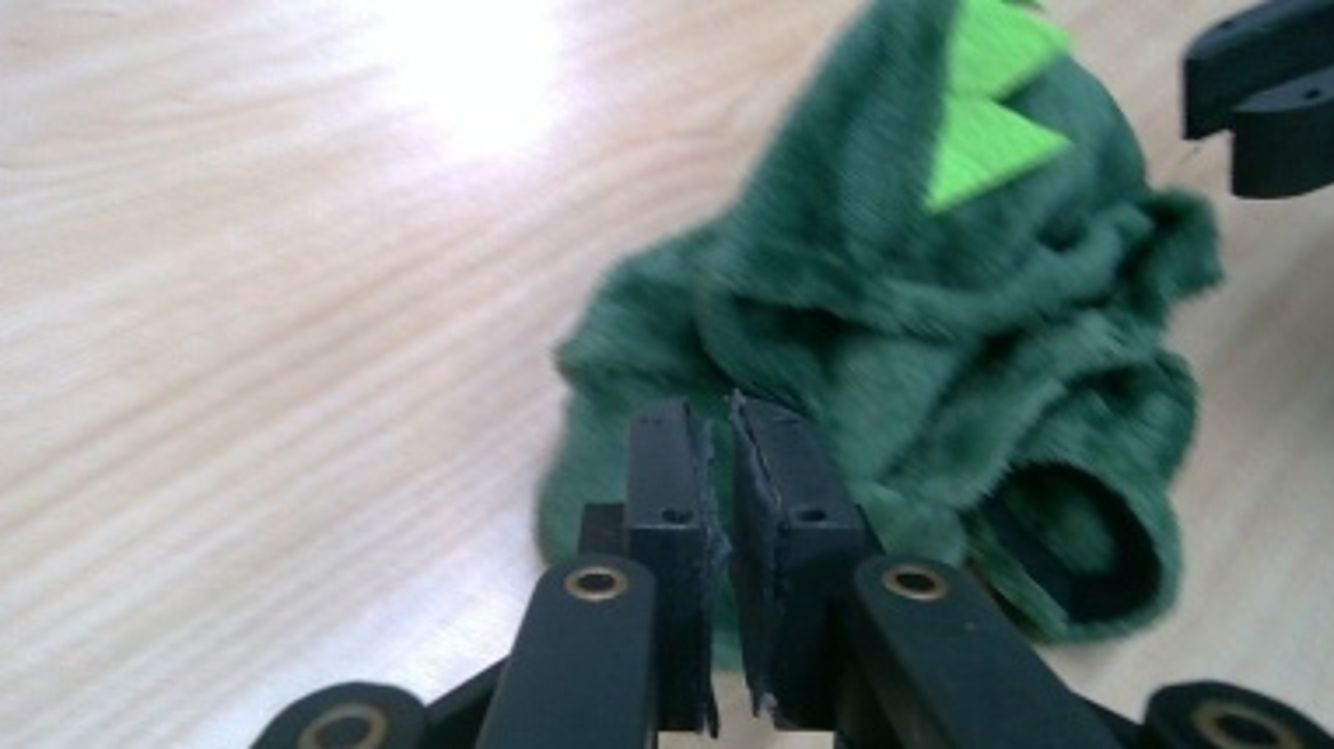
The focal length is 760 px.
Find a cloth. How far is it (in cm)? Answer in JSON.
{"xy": [947, 334], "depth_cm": 15.3}
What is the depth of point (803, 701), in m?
0.08
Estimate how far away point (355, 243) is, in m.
0.22
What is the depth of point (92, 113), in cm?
23.4
